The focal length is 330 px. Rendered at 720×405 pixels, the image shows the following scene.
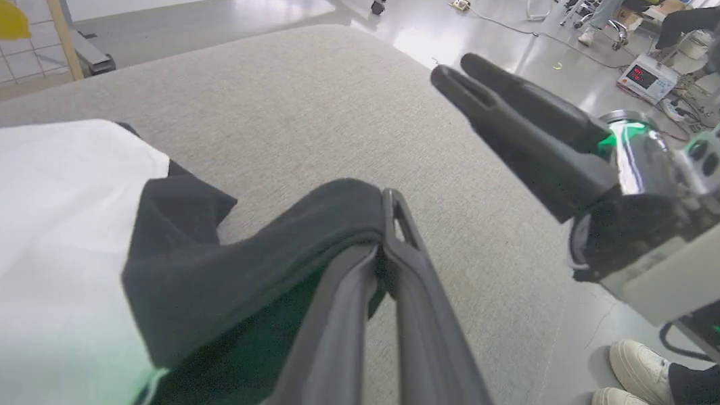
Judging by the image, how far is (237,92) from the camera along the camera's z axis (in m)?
0.361

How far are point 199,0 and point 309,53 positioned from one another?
2.470 feet

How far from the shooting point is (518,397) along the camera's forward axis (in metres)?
0.235

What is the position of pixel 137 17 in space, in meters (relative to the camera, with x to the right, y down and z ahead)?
(-0.656, -0.544, 0.936)

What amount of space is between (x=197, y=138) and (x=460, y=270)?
0.848 feet

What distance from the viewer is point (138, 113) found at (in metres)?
0.292

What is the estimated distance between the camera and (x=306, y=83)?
0.415m

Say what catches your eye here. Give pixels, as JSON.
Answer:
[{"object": "black sleeve", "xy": [204, 263]}]

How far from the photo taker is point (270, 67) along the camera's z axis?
1.369 feet

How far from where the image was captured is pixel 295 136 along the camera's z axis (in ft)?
1.130

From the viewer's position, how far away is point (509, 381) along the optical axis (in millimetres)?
244

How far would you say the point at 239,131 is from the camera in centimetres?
32.2

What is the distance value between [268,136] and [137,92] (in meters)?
0.129

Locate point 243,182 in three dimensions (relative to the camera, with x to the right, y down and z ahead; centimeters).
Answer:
(-9.8, -1.8, 28.2)
